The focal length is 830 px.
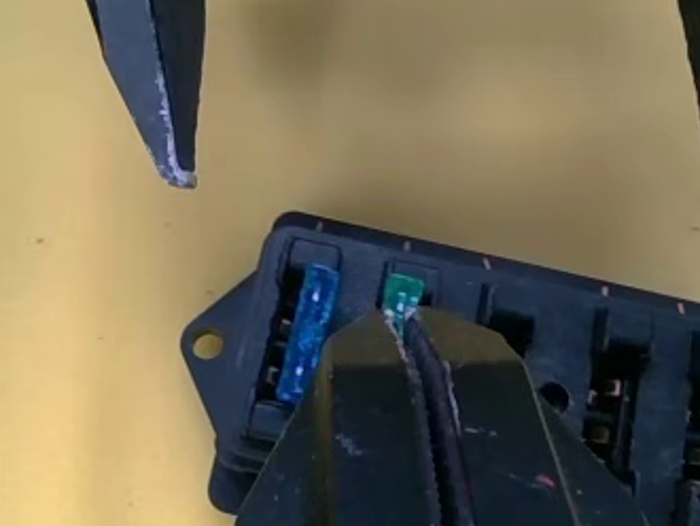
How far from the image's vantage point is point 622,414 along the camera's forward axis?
0.406 ft

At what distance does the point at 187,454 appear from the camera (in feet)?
0.445

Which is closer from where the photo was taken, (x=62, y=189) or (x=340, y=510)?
(x=340, y=510)

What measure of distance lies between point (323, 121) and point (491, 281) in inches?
1.89

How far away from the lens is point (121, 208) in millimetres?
146

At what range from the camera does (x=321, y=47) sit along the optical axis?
0.158m

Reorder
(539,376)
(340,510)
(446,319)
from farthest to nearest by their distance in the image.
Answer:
(539,376) > (446,319) > (340,510)

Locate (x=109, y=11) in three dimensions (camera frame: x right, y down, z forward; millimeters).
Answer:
(-31, -33, 107)

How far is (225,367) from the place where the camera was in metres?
0.132

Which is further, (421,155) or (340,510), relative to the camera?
(421,155)

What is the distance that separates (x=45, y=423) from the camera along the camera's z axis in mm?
136

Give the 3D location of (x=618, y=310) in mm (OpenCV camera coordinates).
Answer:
(40, 7, 125)

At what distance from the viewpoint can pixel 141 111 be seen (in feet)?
0.361

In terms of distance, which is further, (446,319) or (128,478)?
(128,478)

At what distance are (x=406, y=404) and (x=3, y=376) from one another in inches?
3.61

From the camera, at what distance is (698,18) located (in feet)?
0.394

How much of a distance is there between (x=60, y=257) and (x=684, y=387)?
10.4 centimetres

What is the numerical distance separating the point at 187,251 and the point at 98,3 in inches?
1.95

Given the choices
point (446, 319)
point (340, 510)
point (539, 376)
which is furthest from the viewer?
point (539, 376)

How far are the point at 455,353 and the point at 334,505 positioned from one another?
0.022 m

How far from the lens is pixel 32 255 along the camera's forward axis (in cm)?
14.3

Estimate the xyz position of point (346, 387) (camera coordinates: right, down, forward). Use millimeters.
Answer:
(0, 11, 73)

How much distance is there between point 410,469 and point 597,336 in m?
0.068
